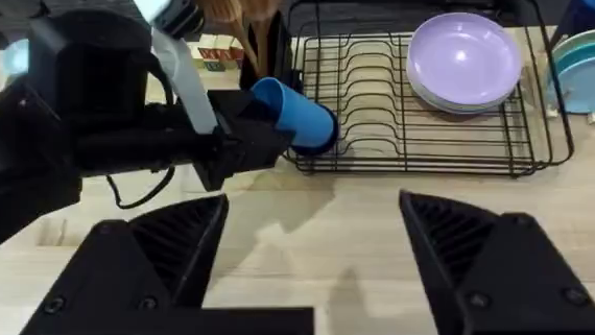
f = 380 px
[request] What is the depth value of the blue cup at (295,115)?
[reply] 44.5 cm
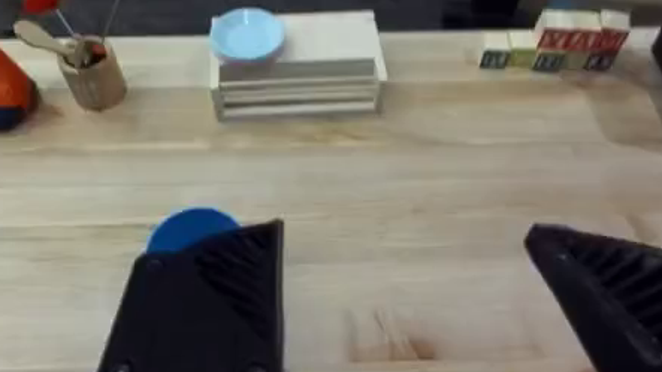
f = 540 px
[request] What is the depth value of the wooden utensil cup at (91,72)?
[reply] 55.5 cm
